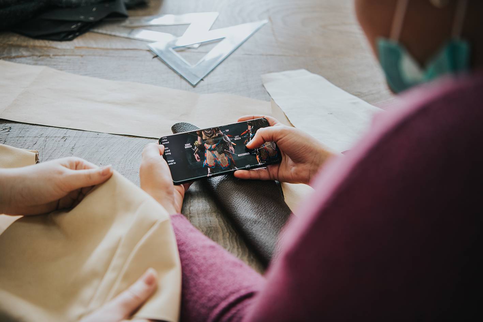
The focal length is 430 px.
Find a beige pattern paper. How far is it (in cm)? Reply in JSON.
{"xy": [320, 107], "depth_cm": 70.6}
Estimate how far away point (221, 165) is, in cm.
56.3
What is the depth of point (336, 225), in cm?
29.8
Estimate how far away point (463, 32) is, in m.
0.287
